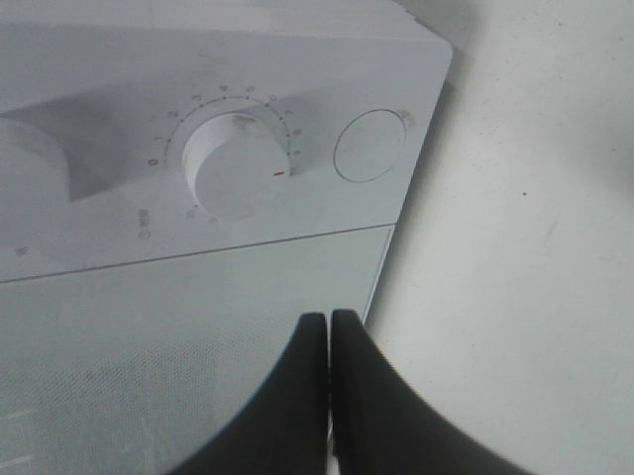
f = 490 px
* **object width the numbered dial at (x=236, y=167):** 3 cm
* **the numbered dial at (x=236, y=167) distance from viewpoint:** 17 cm
